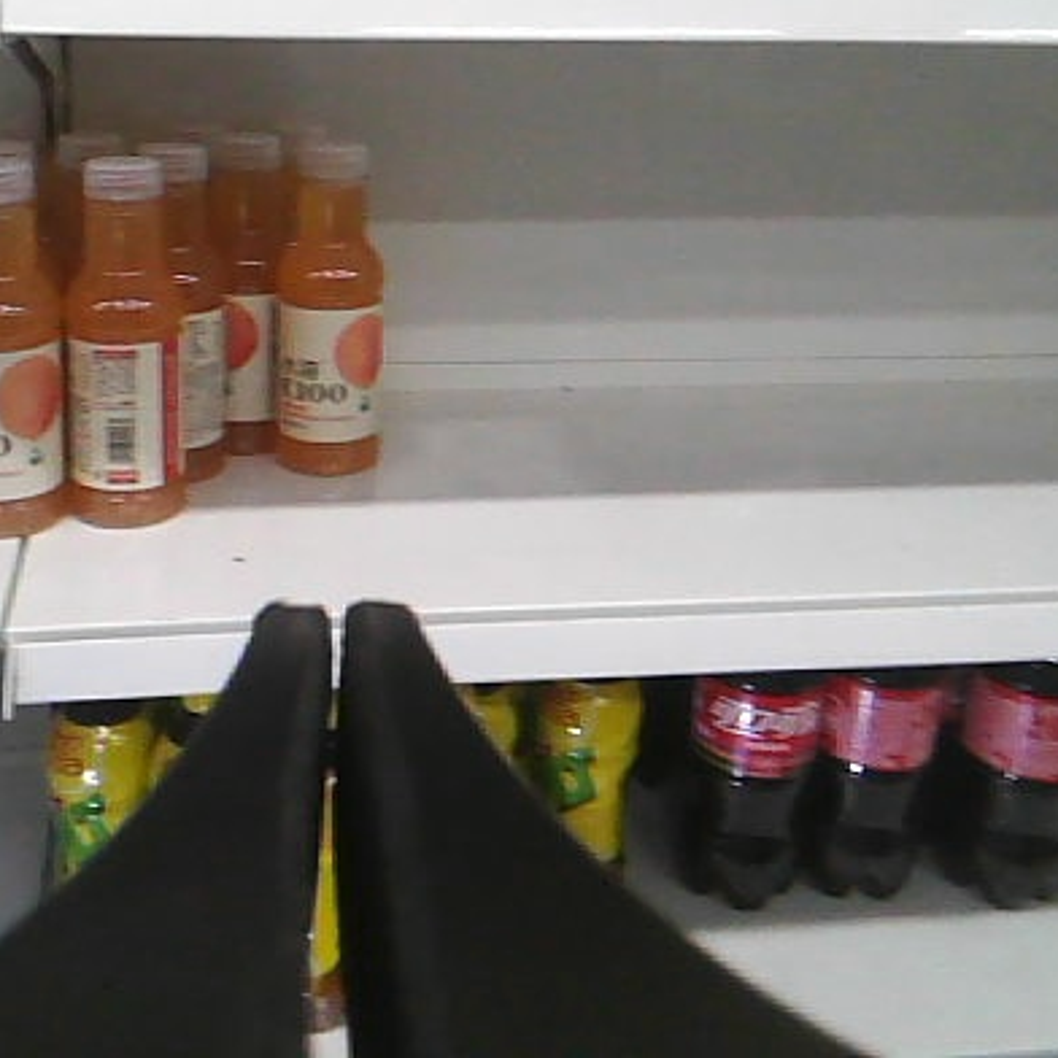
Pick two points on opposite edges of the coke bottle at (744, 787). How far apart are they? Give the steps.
Real size: about 6.5 cm
Endpoints: (691, 782), (798, 793)
Apparent size = sqrt((798 - 691)^2 + (793 - 782)^2) = 108 px
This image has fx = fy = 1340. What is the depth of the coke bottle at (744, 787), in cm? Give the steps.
Distance = focal length * real size / apparent size = 1340 * 6.5 / 108 = 80.6 cm
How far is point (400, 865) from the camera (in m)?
0.076
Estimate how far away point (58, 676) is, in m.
0.611
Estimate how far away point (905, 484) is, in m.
0.808
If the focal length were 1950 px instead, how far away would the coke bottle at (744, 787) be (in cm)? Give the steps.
Distance = focal length * real size / apparent size = 1950 * 6.5 / 108 = 117.4 cm
